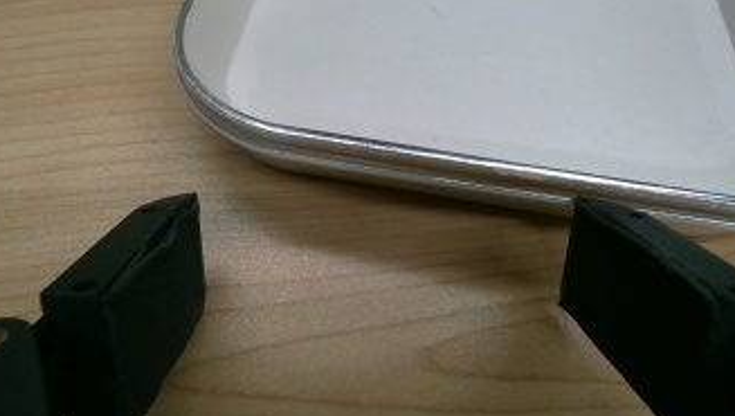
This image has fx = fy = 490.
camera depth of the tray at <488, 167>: 9.2 cm
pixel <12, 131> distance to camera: 11.5 cm
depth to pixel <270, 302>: 10.2 cm
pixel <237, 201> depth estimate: 11.3 cm
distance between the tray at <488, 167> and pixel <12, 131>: 11.4 cm
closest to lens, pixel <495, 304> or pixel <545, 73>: pixel <495, 304>
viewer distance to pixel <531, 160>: 12.2 cm
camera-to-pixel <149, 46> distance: 13.3 cm
